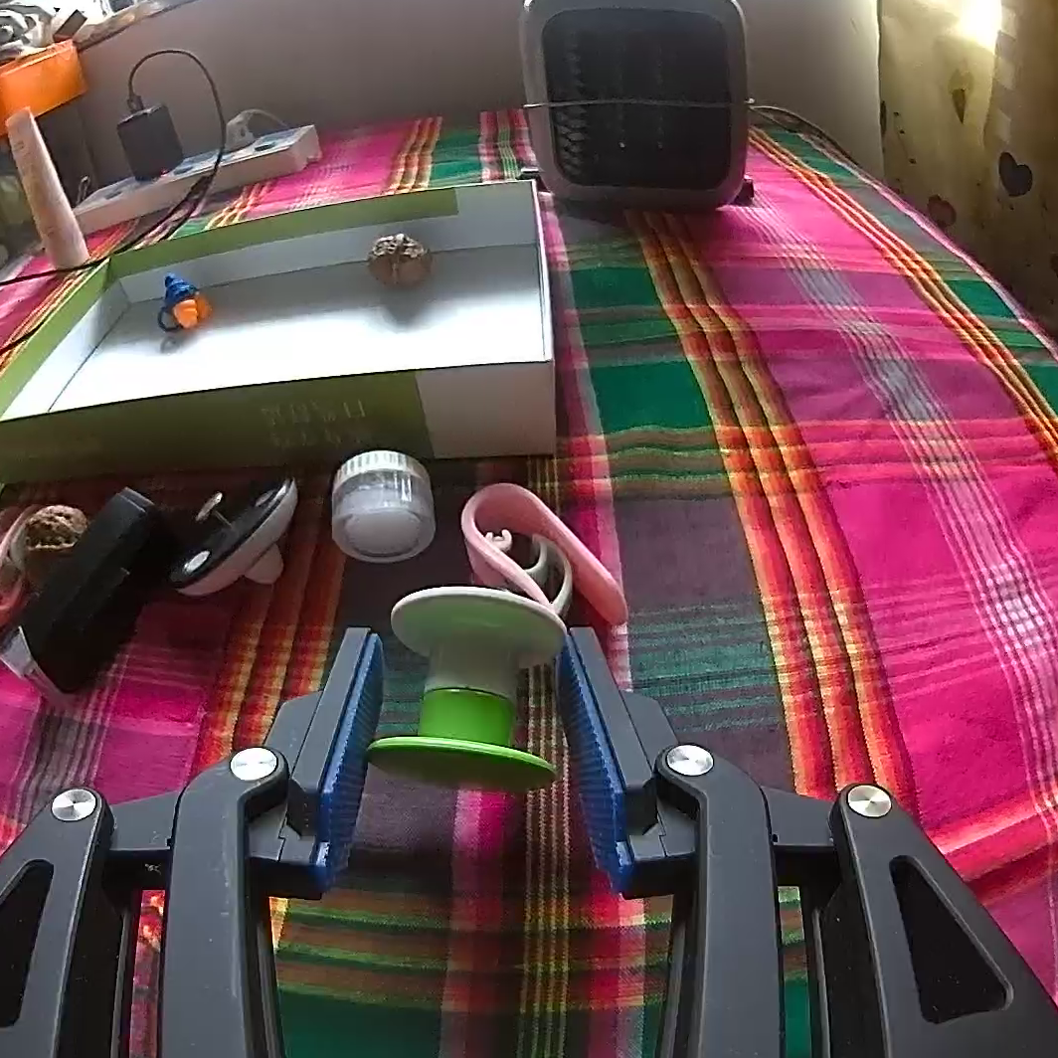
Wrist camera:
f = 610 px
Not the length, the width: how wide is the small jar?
Around 2.7 centimeters
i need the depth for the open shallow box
Around 18.4 centimeters
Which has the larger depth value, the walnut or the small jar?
The walnut
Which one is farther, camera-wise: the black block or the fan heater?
The fan heater
